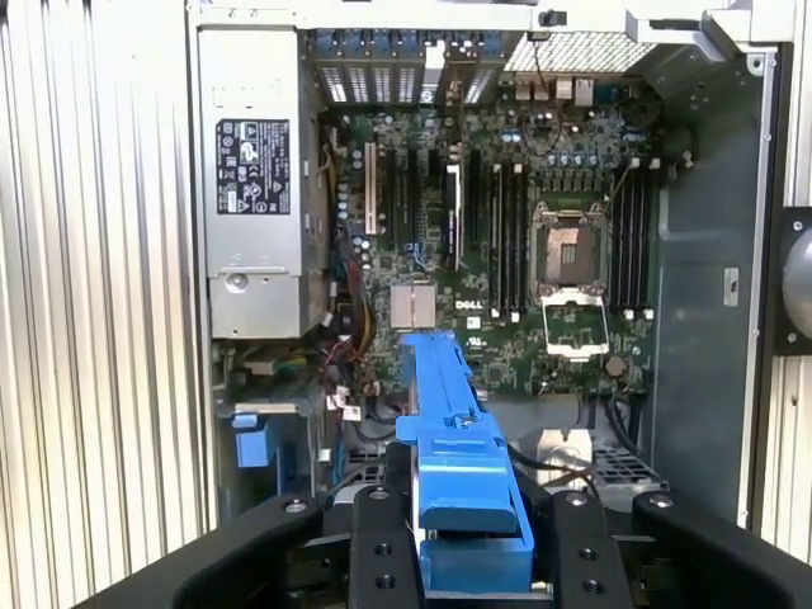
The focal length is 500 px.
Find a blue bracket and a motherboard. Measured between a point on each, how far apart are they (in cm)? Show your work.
Blue bracket: pixel (470, 489), depth ~ 11.5 cm
Motherboard: pixel (484, 209), depth ~ 49.6 cm
Difference in the image plane ~ 15.4 cm
Depth difference = 49.6 - 11.5 = 38.1 cm
Total distance = sqrt(difference in the image plane**2 + depth difference**2) = sqrt(15.4**2 + 38.1**2) = 41.1 cm
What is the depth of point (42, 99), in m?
0.50
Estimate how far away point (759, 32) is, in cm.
34.3
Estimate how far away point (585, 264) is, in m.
0.51
